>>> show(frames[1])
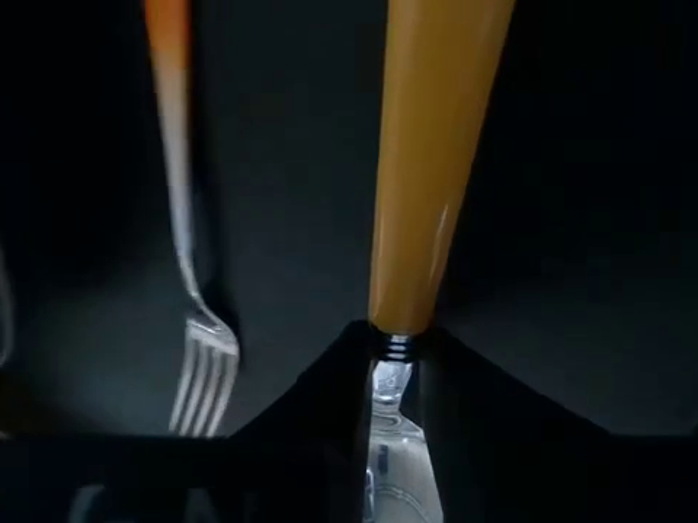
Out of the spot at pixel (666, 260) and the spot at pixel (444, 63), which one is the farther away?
spot at pixel (666, 260)
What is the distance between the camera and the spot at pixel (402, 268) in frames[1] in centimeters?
9.2
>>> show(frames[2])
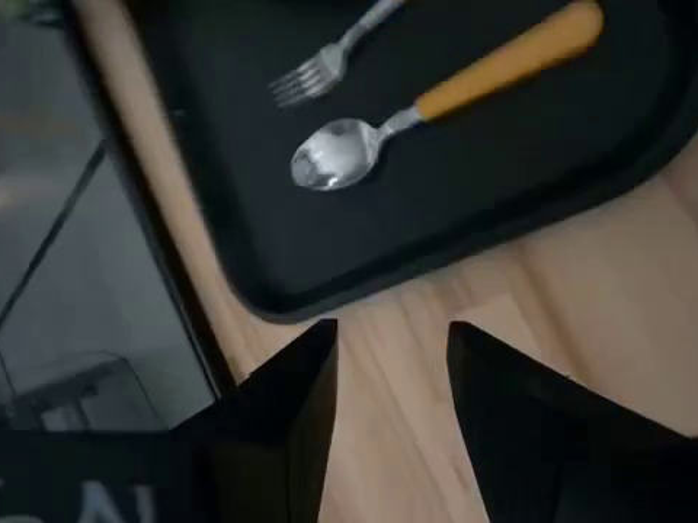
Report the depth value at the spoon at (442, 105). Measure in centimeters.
28.2
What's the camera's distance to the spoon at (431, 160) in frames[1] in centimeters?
7.9
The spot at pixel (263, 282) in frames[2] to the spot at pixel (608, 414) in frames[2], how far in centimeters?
37.0
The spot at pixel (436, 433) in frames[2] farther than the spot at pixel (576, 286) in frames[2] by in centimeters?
7.0
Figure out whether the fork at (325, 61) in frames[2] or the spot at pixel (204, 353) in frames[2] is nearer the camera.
fork at (325, 61) in frames[2]
